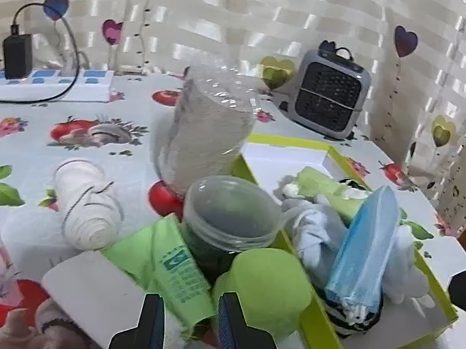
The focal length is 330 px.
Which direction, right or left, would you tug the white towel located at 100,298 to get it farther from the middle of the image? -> Left
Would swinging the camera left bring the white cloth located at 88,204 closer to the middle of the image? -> Yes
